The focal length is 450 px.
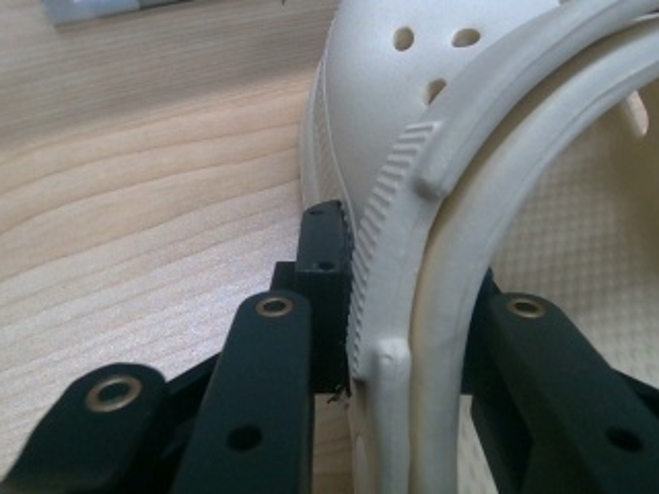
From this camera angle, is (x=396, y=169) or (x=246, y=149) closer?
(x=396, y=169)

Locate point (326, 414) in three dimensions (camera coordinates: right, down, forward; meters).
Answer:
(-0.001, 0.049, 0.130)

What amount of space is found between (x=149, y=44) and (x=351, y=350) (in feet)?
0.544

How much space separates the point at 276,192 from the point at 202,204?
26mm

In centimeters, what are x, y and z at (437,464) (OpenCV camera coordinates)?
(1.8, 3.7, 7.5)

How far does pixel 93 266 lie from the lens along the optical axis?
145 mm

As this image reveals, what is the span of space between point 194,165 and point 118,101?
1.64 inches

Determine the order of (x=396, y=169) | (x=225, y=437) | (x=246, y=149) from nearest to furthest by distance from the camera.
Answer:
(x=225, y=437) → (x=396, y=169) → (x=246, y=149)

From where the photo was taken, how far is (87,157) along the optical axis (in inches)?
6.32

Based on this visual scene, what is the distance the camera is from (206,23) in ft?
0.628

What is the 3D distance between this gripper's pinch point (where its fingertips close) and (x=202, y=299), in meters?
0.064

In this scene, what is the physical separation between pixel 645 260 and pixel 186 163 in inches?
6.43

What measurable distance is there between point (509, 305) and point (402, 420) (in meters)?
0.026

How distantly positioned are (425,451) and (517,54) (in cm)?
6.6

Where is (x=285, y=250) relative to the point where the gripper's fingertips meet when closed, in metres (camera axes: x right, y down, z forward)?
(-0.029, -0.001, 0.040)

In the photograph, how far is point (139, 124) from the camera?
16.8 centimetres

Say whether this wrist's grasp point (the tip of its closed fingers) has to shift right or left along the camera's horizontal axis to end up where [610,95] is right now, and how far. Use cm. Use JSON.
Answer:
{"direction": "right", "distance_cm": 3.1}

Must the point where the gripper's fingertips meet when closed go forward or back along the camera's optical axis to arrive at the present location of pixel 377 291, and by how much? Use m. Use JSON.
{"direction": "back", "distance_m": 0.037}

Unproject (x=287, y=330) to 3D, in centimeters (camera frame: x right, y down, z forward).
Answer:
(-0.7, 1.3, 7.0)

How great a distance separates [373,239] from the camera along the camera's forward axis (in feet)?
0.245

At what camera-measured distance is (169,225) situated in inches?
5.99

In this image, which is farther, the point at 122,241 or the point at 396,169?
the point at 122,241

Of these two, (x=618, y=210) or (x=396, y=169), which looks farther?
(x=618, y=210)

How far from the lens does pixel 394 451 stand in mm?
75

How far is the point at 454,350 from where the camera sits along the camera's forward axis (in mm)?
74

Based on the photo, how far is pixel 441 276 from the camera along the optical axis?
0.073 metres

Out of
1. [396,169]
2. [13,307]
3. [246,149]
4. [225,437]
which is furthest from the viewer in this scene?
[246,149]
